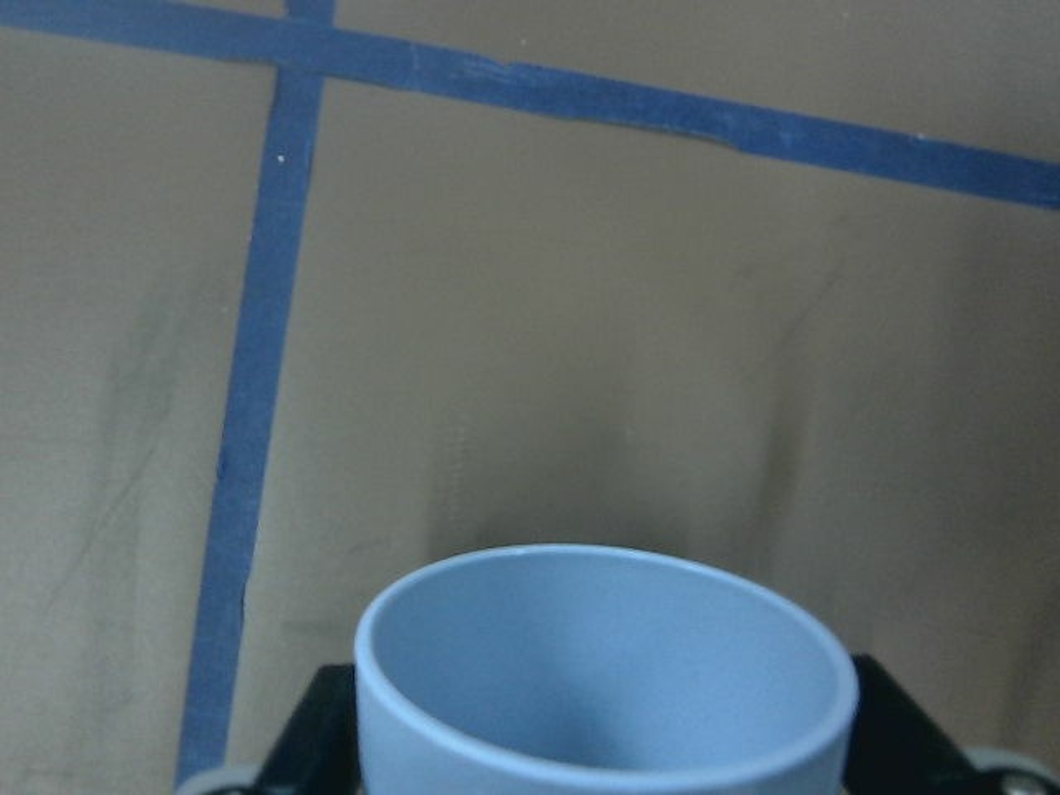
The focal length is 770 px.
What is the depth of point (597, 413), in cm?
16.5
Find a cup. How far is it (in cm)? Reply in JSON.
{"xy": [542, 669], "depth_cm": 15.9}
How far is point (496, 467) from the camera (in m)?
0.165
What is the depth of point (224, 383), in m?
0.161
